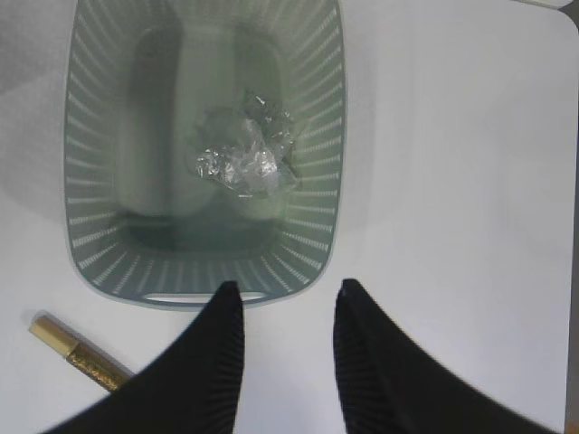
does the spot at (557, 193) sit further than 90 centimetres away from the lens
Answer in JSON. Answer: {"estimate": false}
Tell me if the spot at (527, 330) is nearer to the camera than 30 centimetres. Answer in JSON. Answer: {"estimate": false}
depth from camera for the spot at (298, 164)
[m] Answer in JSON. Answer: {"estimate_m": 0.343}
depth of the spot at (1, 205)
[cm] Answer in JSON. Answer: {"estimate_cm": 30.9}
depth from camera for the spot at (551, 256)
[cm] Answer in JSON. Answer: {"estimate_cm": 41.9}
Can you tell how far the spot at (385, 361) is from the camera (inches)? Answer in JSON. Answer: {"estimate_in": 3.1}
